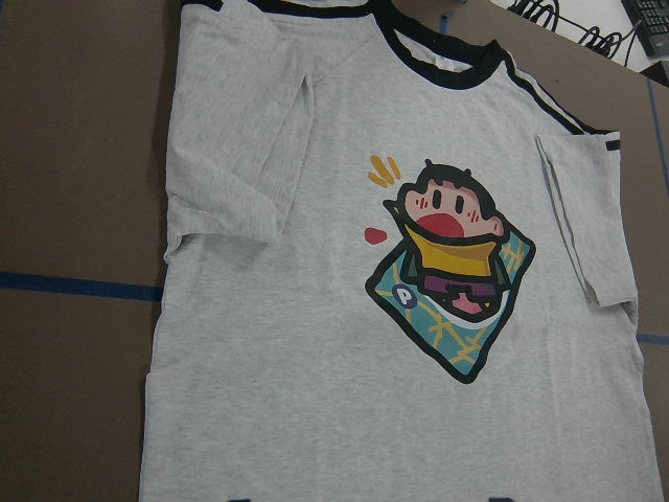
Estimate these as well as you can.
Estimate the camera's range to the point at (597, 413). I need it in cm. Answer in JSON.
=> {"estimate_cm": 50.4}
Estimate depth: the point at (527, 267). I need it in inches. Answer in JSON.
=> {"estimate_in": 20.1}
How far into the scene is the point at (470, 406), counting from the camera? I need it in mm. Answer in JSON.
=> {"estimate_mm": 432}
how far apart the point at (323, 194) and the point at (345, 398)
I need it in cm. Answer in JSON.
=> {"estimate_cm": 17.0}
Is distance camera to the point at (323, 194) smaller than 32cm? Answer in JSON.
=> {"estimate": false}
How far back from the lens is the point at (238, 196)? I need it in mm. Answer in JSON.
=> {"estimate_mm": 365}
